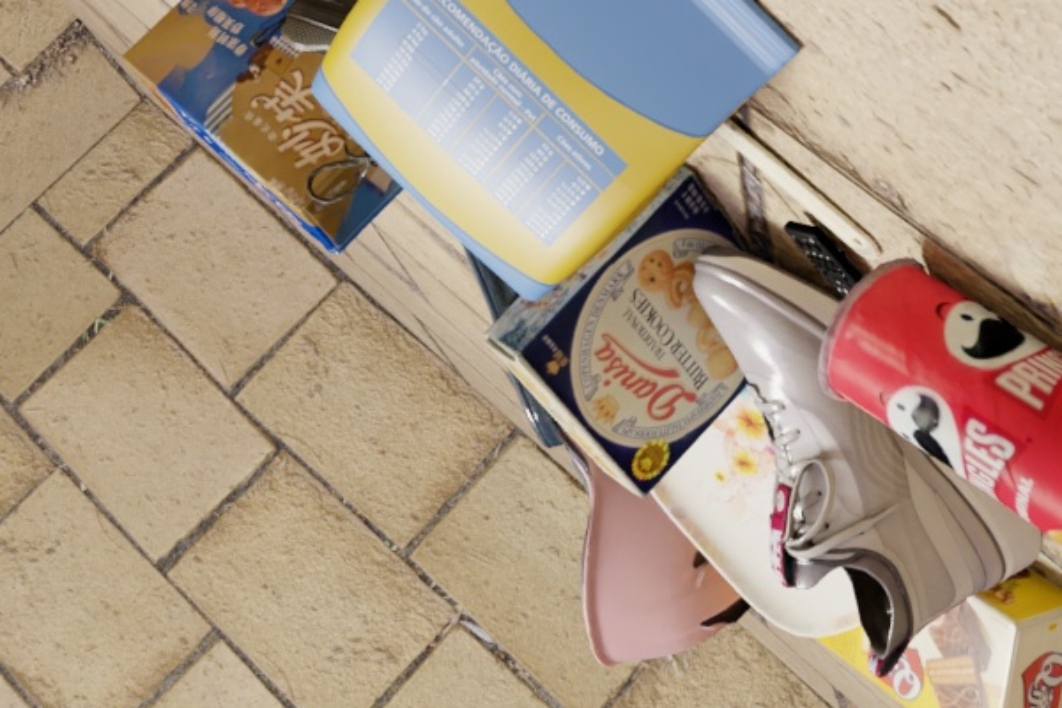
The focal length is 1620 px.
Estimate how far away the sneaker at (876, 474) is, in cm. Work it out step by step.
Edge pixels: (697, 260), (988, 588)
Actual size across the view ≈ 24.3 cm
Size in the image = √((988 - 697)² + (588 - 260)²) = 438 px
Depth = focal length · actual size / size in the image = 1620 · 24.3 / 438 = 89.9 cm
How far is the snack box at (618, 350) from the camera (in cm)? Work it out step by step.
Edge pixels: (537, 403), (738, 239)
Actual size across the view ≈ 14.8 cm
Size in the image = √((738 - 537)² + (403 - 239)²) = 259 px
Depth = focal length · actual size / size in the image = 1620 · 14.8 / 259 = 92.6 cm
